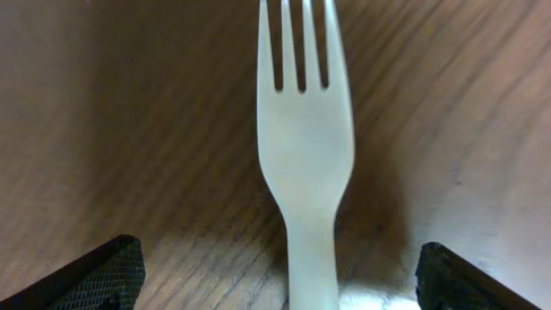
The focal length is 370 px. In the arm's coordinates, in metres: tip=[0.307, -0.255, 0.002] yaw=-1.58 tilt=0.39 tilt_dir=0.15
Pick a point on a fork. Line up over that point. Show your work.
Fork: pixel (304, 118)
Going straight down, the gripper lands at: (279, 253)
Error right in the image ≈ 0.007 m
Error up in the image ≈ 0.039 m
Image right, in the arm's axes = (cos(yaw), sin(yaw)) = (cos(-1.58), sin(-1.58)) = (-0.009, -1.000)
Image up, in the arm's axes = (-sin(yaw), cos(yaw)) = (1.000, -0.009)
Move = error right · image right + error up · image up = 0.007 · (-0.009, -1.000) + 0.039 · (1.000, -0.009) = (0.039, -0.007) m
Target = tip + move = (0.307, -0.255) + (0.039, -0.007) = (0.346, -0.262) m
Distance to move = √(0.039² + (-0.007)²) = 0.040 m
Lined up before moving (within 0.02 m)? 0.040 ≥ 0.02, so no
